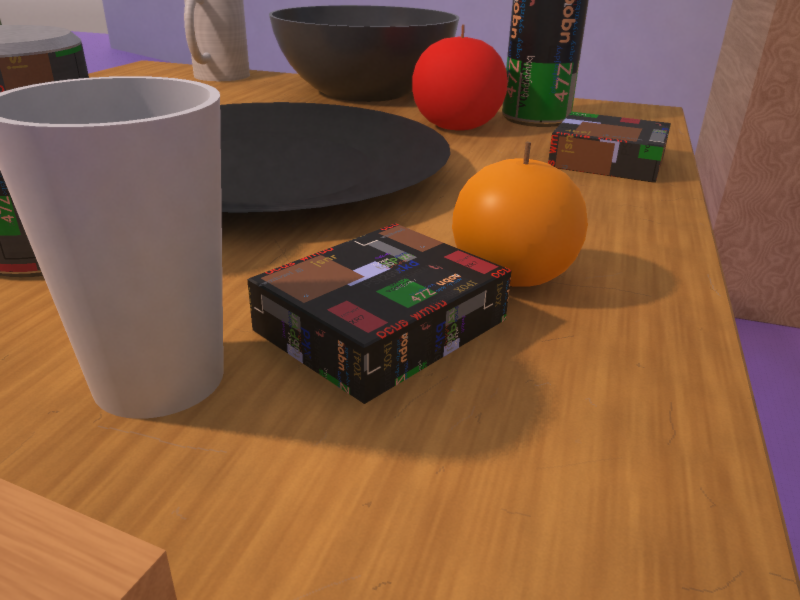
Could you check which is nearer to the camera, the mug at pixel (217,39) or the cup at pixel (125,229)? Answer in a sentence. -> The nearer one is the cup.
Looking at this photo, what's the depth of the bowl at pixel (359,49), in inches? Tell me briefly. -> Around 24.0in.
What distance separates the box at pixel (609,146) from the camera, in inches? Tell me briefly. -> Roughly 18.8in.
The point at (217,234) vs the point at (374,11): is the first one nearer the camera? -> Yes.
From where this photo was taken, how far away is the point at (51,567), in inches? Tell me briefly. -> Estimated at 5.0in.
